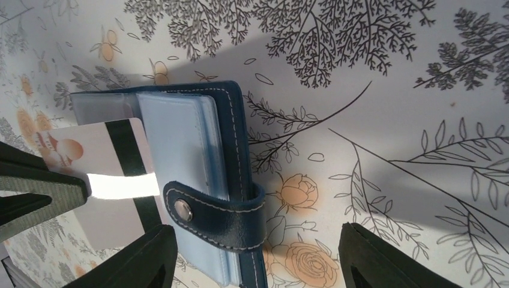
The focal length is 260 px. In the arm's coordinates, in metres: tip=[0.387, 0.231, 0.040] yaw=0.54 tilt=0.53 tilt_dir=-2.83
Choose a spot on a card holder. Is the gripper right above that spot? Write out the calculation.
Card holder: pixel (227, 223)
Spot straight below the gripper: (260, 237)
Error right in the image ~ -0.011 m
Error up in the image ~ 0.007 m
Image right, in the arm's axes = (cos(yaw), sin(yaw)) = (cos(0.54), sin(0.54)) = (0.858, 0.514)
Image up, in the arm's axes = (-sin(yaw), cos(yaw)) = (-0.514, 0.858)
Move = error right * image right + error up * image up = -0.011 * (0.858, 0.514) + 0.007 * (-0.514, 0.858) = (-0.013, 0.000) m
Goal = tip + move = (0.387, 0.231) + (-0.013, 0.000) = (0.374, 0.231) m
Length of the move = sqrt((-0.013)**2 + 0.000**2) = 0.013 m
Lined up (within 0.02 m)? 0.013 < 0.02, so yes
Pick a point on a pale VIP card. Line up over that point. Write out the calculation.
Pale VIP card: pixel (80, 154)
Spot straight below the gripper: (260, 237)
Error right in the image ~ -0.109 m
Error up in the image ~ 0.016 m
Image right, in the arm's axes = (cos(yaw), sin(yaw)) = (cos(0.54), sin(0.54)) = (0.858, 0.514)
Image up, in the arm's axes = (-sin(yaw), cos(yaw)) = (-0.514, 0.858)
Move = error right * image right + error up * image up = -0.109 * (0.858, 0.514) + 0.016 * (-0.514, 0.858) = (-0.102, -0.042) m
Goal = tip + move = (0.387, 0.231) + (-0.102, -0.042) = (0.285, 0.189) m
Length of the move = sqrt((-0.102)**2 + (-0.042)**2) = 0.110 m
Lined up to begin with (within 0.02 m)? 0.110 >= 0.02, so no
